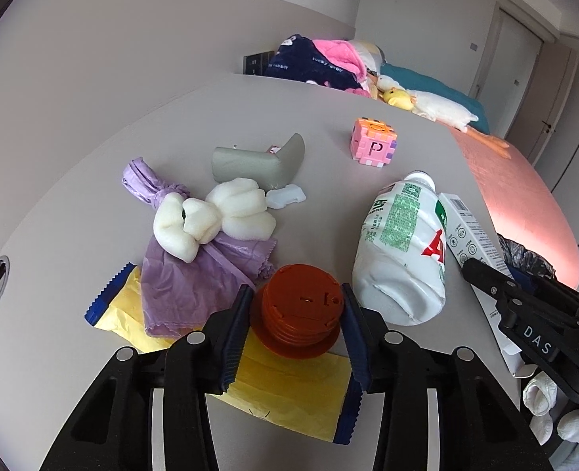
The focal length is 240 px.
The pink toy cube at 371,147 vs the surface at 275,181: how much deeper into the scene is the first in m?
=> 0.045 m
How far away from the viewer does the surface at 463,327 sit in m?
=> 0.130 m
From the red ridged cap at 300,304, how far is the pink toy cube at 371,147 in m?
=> 0.190 m
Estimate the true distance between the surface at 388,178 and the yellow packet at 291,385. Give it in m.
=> 0.208 m
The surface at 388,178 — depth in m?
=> 0.229 m
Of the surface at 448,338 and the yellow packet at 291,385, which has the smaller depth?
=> the yellow packet at 291,385
